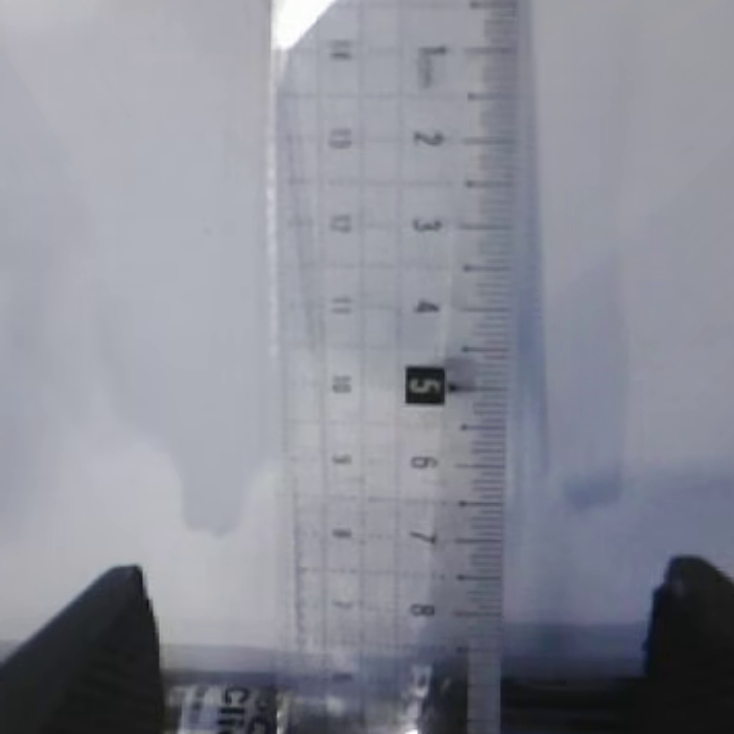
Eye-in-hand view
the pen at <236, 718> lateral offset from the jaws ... Left by 0.9 in
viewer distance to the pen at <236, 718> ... 5.7 in
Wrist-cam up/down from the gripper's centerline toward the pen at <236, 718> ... Down
